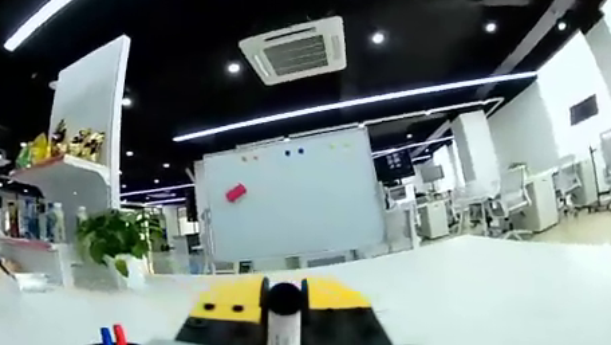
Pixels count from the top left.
The whiteboard at (311, 202) lies at a distance from the potted plant at (118, 238) of about 895 millimetres.
The real-world width of the whiteboard at (311, 202) is close to 580 millimetres.
